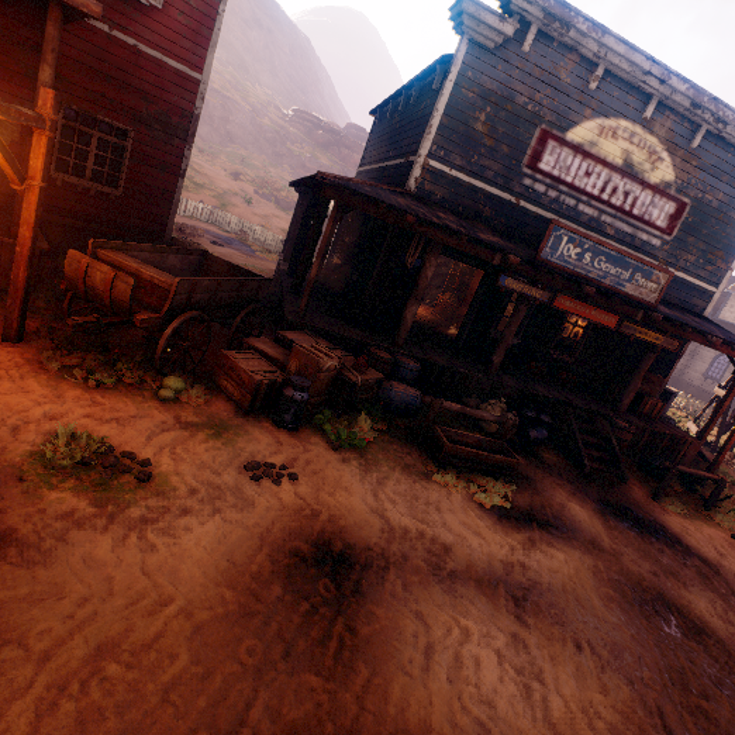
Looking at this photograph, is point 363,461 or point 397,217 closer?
point 363,461

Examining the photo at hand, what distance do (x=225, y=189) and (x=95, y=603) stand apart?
110 feet

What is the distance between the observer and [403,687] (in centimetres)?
370

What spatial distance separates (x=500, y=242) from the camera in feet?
31.5

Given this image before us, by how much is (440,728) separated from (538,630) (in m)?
1.89

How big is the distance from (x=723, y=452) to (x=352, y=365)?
1025 centimetres

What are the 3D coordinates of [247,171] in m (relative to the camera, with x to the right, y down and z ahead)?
(-10.46, -17.09, 38.65)

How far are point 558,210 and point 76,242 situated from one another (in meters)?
11.8

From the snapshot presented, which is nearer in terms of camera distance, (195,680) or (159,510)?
(195,680)

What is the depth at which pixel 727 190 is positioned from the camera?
1212cm

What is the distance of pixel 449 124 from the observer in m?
10.1

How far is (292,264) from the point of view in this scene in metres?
13.4

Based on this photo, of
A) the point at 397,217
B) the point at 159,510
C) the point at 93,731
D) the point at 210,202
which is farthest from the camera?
the point at 210,202

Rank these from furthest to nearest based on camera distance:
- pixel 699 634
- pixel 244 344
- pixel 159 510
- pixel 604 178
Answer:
pixel 604 178 → pixel 244 344 → pixel 699 634 → pixel 159 510

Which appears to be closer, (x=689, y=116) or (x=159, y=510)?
(x=159, y=510)

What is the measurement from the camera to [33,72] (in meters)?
8.73

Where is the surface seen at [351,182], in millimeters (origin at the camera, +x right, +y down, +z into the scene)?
(-313, -3552, 8526)

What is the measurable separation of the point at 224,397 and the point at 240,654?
13.9ft

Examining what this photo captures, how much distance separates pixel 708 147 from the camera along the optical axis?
1155cm

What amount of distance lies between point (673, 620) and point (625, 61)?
446 inches

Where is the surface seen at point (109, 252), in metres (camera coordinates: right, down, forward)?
(-3.88, -1.73, 6.71)

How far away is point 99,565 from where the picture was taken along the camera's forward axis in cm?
373

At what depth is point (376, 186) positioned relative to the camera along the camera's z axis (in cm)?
926
